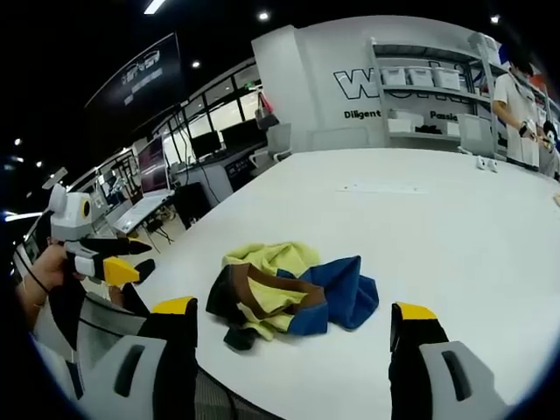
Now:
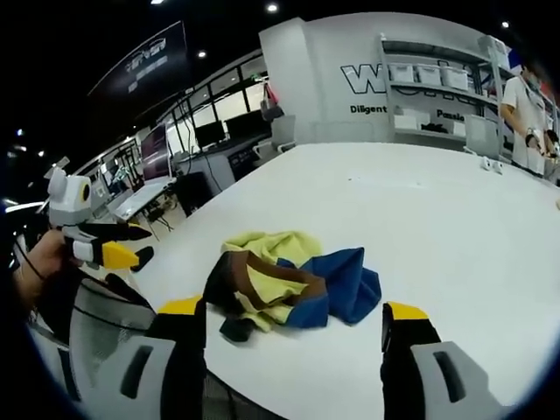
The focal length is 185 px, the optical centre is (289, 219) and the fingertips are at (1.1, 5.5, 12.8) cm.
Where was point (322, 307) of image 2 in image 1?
[321, 315]
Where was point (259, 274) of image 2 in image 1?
[260, 285]
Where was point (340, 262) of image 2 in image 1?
[338, 271]
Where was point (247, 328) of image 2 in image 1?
[250, 337]
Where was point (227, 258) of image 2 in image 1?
[229, 271]
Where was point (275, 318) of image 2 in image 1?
[276, 326]
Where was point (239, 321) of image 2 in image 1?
[242, 331]
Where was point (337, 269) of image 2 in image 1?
[335, 277]
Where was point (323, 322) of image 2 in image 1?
[323, 329]
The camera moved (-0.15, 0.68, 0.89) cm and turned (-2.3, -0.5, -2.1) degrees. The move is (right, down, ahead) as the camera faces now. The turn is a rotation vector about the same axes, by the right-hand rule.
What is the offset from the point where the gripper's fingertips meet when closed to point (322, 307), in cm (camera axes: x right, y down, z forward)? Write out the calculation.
In image 1: (321, 315)
Lens distortion: too large to triangulate
Depth by eye ≈ 21.2 cm
Right of the camera ≈ 4.1 cm
Down from the camera ≈ 11.1 cm
Offset = (right, down, depth) − fingertips = (4.1, 11.1, 21.2) − (1.1, 5.5, 12.8) = (3.0, 5.6, 8.4) cm
Between the fingers? no
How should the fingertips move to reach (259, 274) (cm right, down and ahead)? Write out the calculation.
In image 1: (260, 285)
Lens distortion: small
Corrected for the turn = (260, 285) rotated by (2.3, 0.5, 2.1) degrees = (260, 276)
Parallax in y = 276 − 274 = 2 px, too small to triangulate
Depth by eye ≈ 23.0 cm
Right of the camera ≈ -3.9 cm
Down from the camera ≈ 7.2 cm
Offset = (right, down, depth) − fingertips = (-3.9, 7.2, 23.0) − (1.1, 5.5, 12.8) = (-5.0, 1.7, 10.2) cm
Between the fingers? no
